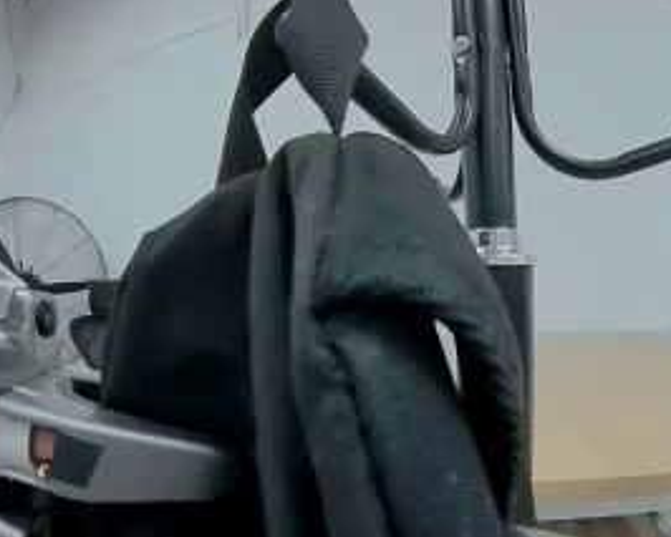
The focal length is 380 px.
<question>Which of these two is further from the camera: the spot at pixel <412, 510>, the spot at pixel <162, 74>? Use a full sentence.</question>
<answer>Of the two, the spot at pixel <412, 510> and the spot at pixel <162, 74>, the farther is the spot at pixel <162, 74>.</answer>
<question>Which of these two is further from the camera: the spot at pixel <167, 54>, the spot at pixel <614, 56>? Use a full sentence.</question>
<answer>Of the two, the spot at pixel <167, 54> and the spot at pixel <614, 56>, the farther is the spot at pixel <167, 54>.</answer>
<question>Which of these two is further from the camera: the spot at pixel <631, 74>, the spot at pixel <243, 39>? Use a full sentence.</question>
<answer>Of the two, the spot at pixel <631, 74> and the spot at pixel <243, 39>, the farther is the spot at pixel <243, 39>.</answer>
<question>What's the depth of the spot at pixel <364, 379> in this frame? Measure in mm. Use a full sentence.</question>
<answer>Looking through the camera, the spot at pixel <364, 379> is about 65 millimeters away.</answer>
